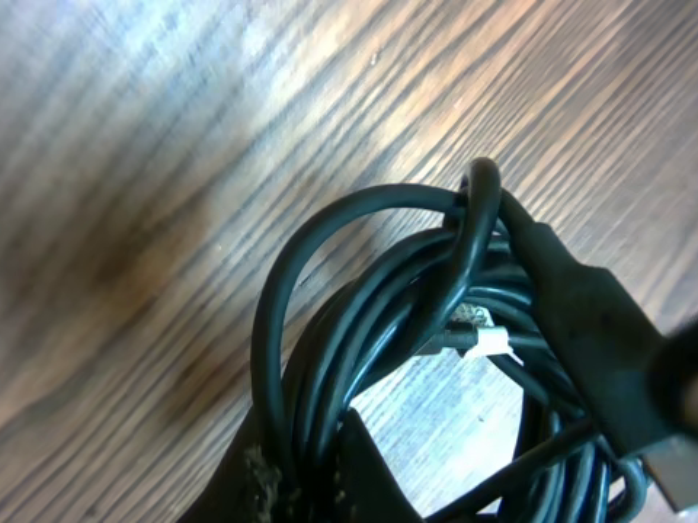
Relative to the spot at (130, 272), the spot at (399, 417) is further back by 2 inches.
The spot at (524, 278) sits 4 inches from the camera.
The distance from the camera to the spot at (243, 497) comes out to 2 inches.
